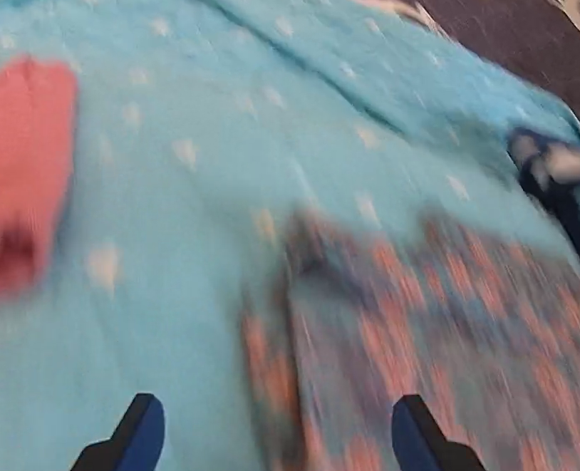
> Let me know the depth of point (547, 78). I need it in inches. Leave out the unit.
30.8
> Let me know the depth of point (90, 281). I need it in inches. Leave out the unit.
8.2
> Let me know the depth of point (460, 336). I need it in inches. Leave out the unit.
9.6
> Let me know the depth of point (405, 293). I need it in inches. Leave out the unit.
9.9
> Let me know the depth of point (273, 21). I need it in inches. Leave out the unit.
23.6
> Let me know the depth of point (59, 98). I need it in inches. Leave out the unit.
12.2
